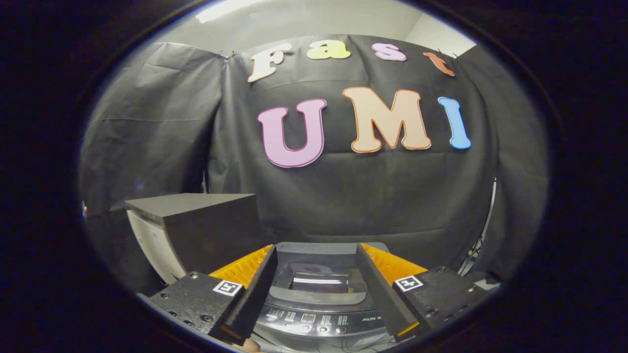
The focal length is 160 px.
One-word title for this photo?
Letters

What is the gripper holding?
Nothing, its jaws are open.

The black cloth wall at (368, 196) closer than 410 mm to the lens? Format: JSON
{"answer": false}

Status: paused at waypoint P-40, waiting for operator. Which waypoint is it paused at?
It is paused at waypoint P-40.

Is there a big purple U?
Yes, on the black cloth.

